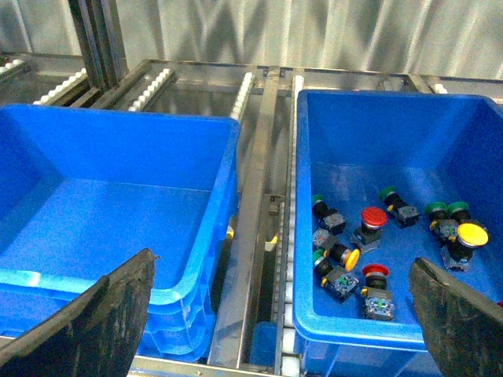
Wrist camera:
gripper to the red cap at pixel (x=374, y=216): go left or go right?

Right.

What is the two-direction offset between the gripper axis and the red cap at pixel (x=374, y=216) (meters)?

Move the gripper 0.192 m right and 0.216 m down.

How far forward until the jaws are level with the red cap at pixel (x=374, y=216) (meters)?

Close to 0.344 m.

